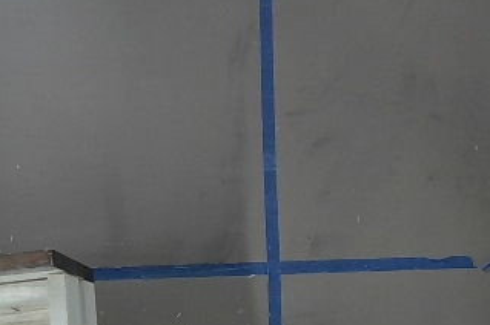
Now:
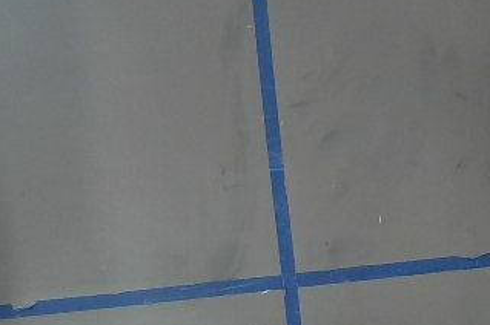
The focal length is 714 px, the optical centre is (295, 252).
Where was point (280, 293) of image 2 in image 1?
[264, 278]
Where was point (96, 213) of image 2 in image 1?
[106, 195]
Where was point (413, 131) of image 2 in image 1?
[393, 144]
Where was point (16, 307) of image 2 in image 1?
hidden
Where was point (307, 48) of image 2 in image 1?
[305, 65]
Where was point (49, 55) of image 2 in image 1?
[78, 54]
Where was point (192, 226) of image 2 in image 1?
[191, 212]
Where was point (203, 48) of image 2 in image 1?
[214, 58]
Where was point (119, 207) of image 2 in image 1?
[127, 191]
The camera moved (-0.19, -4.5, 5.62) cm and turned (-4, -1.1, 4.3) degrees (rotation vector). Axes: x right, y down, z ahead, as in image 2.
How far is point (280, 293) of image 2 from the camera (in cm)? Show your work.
Same point in image 1: (264, 278)
Lens distortion: small
Corrected for the turn = (264, 278) rotated by (4, 1.1, -4.3) degrees = (278, 230)
Shift in y = 230 - 293 = -63 px
Pixels from centre = 230 - 252 = -22 px
Depth = (focal length · move down - pixels from centre · move ahead) / shift = (714 · (-4.5) - (-22) · 5.62) / (-63) = (-3213 - (-123.64)) / (-63) = -3089.36 / (-63) = 49.0 cm
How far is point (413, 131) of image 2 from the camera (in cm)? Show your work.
Same point in image 1: (393, 144)
Lens distortion: small
Corrected for the turn = (393, 144) rotated by (4, 1.1, -4.3) degrees = (398, 84)
Shift in y = 84 - 131 = -47 px
Pixels from centre = 84 - 252 = -168 px
Depth = (focal length · move down - pixels from centre · move ahead) / shift = (714 · (-4.5) - (-168) · 5.62) / (-47) = (-3213 - (-944.16)) / (-47) = -2268.84 / (-47) = 48.3 cm
